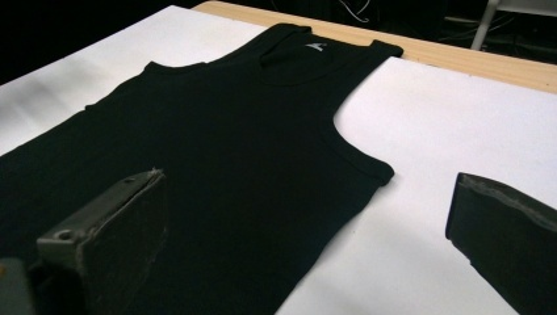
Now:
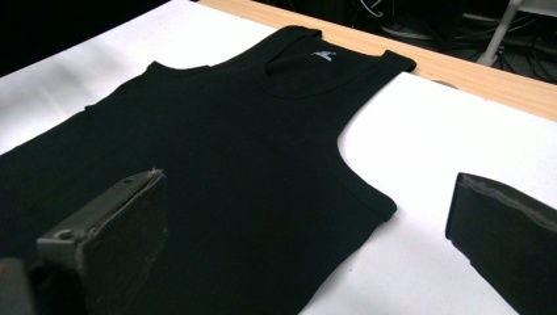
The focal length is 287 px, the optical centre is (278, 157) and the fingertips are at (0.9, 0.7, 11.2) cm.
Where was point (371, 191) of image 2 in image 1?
[368, 159]
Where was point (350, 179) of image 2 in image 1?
[347, 151]
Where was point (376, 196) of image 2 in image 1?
[373, 163]
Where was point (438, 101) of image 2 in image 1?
[426, 80]
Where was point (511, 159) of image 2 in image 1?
[500, 126]
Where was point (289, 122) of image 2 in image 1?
[286, 106]
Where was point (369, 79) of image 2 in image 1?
[360, 64]
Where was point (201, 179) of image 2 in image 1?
[202, 163]
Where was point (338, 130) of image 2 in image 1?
[333, 110]
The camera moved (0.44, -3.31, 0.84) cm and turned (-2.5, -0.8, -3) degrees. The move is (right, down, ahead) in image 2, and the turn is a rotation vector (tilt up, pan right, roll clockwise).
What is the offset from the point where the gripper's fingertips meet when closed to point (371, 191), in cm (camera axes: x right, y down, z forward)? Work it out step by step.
In image 1: (368, 159)
Lens distortion: small
Without the rotation = (368, 159) rotated by (2.5, 0.8, 3) degrees = (373, 151)
Disparity in y = 151 - 191 = -40 px
Pixels from centre = 151 - 157 = -6 px
Depth = (focal length * move down - pixels from centre * move ahead) / disparity = (287 * (-3.31) - (-6) * 0.84) / (-40) = (-949.97 - (-5.04)) / (-40) = -944.93 / (-40) = 23.6 cm
Right of the camera = (x - centre x) * depth / focal length = (371 - 278) * 23.6 / 287 = 7.6 cm
Down from the camera = (y - centre y) * depth / focal length = (191 - 157) * 23.6 / 287 = 2.8 cm
Offset = (right, down, depth) - fingertips = (7.6, 2.8, 23.6) - (0.9, 0.7, 11.2) = (6.7, 2.1, 12.4) cm
Between the fingers? no
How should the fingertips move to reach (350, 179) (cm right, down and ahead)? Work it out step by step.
In image 1: (347, 151)
Lens distortion: small
Without the rotation = (347, 151) rotated by (2.5, 0.8, 3) degrees = (352, 142)
Disparity in y = 142 - 179 = -37 px
Pixels from centre = 142 - 157 = -15 px
Depth = (focal length * move down - pixels from centre * move ahead) / disparity = (287 * (-3.31) - (-15) * 0.84) / (-37) = (-949.97 - (-12.6)) / (-37) = -937.37 / (-37) = 25.3 cm
Right of the camera = (x - centre x) * depth / focal length = (350 - 278) * 25.3 / 287 = 6.3 cm
Down from the camera = (y - centre y) * depth / focal length = (179 - 157) * 25.3 / 287 = 1.9 cm
Offset = (right, down, depth) - fingertips = (6.3, 1.9, 25.3) - (0.9, 0.7, 11.2) = (5.4, 1.2, 14.1) cm
Between the fingers? no
